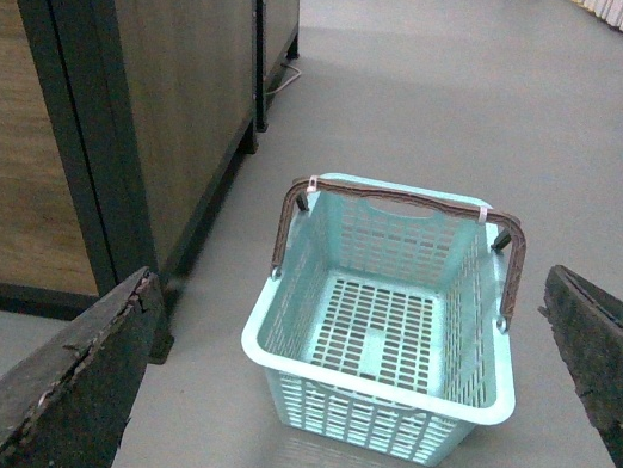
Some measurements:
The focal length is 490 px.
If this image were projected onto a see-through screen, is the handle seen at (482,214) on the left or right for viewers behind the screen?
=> left
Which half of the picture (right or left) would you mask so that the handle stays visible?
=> left
